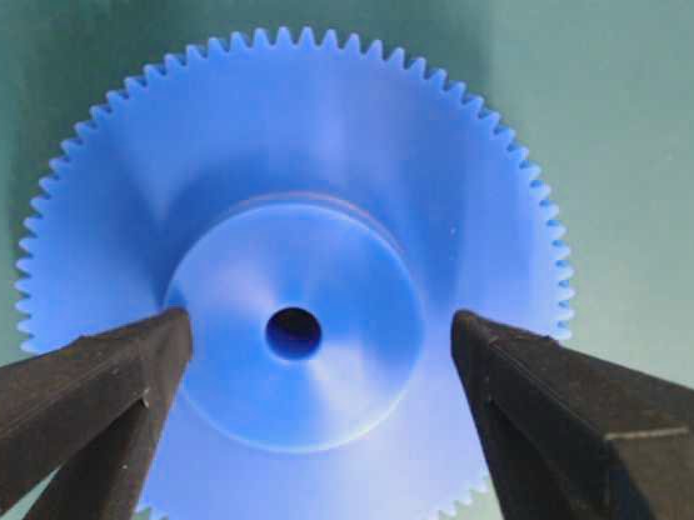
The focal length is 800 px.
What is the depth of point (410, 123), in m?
0.16
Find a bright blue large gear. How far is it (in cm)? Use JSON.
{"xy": [293, 300], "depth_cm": 15.9}
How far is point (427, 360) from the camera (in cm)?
17.3
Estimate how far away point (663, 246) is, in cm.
18.2
